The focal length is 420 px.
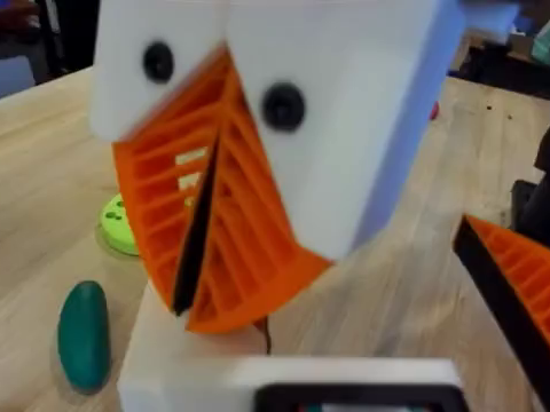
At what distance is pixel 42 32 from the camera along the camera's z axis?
217.5 centimetres

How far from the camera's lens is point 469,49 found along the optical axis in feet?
5.052

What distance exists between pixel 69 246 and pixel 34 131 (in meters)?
0.243

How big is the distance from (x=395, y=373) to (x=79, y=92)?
2.256 ft

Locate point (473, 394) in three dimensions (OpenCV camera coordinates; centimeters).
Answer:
(14.8, 14.0, 31.3)

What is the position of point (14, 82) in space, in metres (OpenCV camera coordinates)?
(-0.879, -0.415, 1.387)

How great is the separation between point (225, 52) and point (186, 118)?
0.027 meters

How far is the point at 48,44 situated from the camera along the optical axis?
2183 mm

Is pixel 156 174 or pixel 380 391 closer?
pixel 380 391

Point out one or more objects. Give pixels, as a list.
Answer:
- bare white holder [177, 355]

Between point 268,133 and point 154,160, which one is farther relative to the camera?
point 154,160

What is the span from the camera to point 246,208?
4.87 inches

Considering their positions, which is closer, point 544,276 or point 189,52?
point 189,52

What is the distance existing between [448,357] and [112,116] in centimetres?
31.6

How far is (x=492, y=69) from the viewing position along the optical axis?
4.766 ft

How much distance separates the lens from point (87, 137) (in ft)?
1.773

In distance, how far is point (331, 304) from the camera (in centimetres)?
36.5

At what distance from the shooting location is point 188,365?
0.111m
